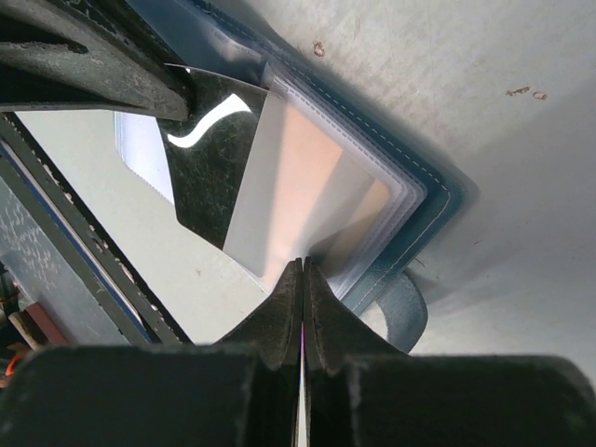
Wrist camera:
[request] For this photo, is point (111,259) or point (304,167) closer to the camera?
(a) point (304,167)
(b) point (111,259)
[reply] (a)
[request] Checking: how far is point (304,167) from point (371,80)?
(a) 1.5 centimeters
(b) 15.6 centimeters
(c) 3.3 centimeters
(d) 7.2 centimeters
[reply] (c)
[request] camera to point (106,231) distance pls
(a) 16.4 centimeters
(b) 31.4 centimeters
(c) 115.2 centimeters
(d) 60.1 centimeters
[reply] (b)
